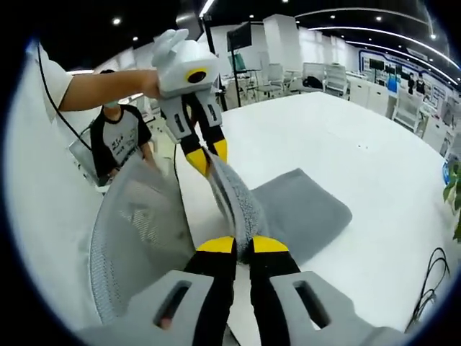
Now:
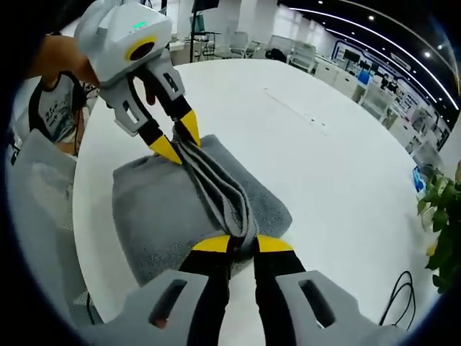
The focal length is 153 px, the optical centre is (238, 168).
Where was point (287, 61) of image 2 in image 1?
[323, 87]
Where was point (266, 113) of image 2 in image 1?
[327, 147]
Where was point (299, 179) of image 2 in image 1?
[356, 189]
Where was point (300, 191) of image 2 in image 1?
[358, 196]
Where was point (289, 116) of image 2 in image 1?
[342, 147]
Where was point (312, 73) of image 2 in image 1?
[348, 93]
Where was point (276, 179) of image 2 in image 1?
[343, 190]
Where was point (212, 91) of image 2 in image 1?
[284, 132]
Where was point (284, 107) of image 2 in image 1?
[338, 140]
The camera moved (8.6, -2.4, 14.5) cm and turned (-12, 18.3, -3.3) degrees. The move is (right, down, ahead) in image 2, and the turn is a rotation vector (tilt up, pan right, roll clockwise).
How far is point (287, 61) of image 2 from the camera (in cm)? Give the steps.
Match in image 1: (323, 87)
Lens distortion: too large to triangulate
Depth by eye ≈ 195.4 cm
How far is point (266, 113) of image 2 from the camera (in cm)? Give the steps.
Match in image 1: (327, 147)
Lens distortion: too large to triangulate
Depth by eye ≈ 35.7 cm
